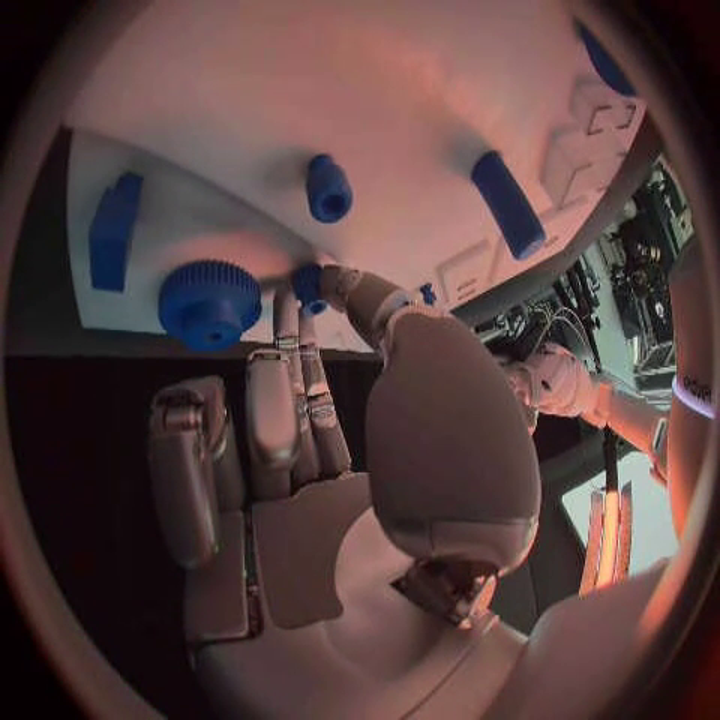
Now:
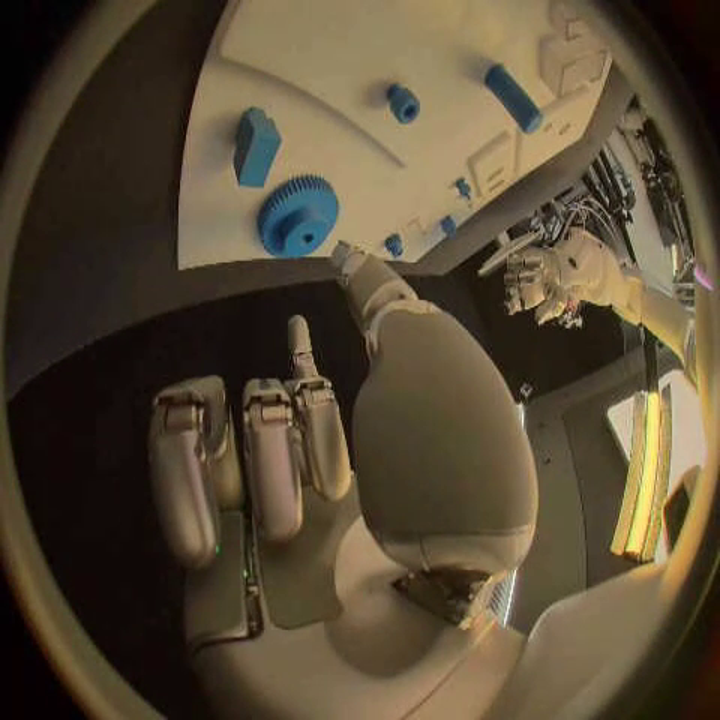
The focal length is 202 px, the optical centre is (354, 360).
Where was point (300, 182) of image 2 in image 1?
[207, 269]
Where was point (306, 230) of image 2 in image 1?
[213, 328]
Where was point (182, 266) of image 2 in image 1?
[86, 324]
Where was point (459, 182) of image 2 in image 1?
[424, 288]
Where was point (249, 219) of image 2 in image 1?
[154, 297]
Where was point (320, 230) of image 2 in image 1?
[230, 331]
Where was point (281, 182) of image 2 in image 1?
[182, 264]
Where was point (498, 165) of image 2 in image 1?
[472, 275]
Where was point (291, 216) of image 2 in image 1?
[195, 308]
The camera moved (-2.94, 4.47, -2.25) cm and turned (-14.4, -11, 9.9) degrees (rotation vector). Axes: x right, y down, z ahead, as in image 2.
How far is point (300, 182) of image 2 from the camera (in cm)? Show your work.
In image 1: (207, 269)
Lens distortion: too large to triangulate
Depth by eye ≈ 10.3 cm
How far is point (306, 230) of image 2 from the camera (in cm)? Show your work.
In image 1: (213, 328)
Lens distortion: too large to triangulate
Depth by eye ≈ 12.1 cm
